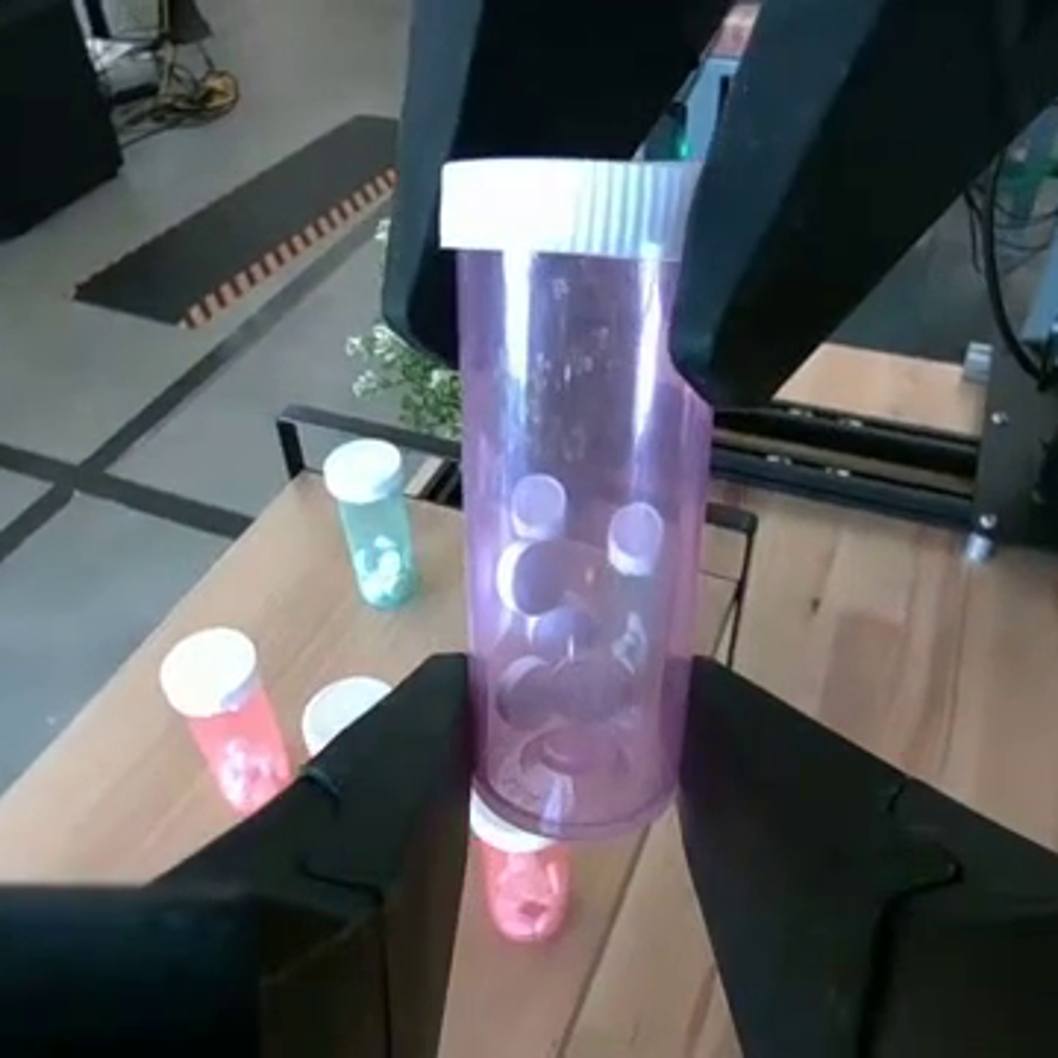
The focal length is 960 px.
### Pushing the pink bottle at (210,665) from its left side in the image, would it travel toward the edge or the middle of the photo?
The middle

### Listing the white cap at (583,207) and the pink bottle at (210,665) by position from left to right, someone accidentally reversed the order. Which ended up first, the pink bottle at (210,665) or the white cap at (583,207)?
The white cap

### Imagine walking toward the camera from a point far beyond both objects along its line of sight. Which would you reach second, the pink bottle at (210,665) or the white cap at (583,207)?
The white cap

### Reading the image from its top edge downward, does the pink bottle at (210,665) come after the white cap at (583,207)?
Yes

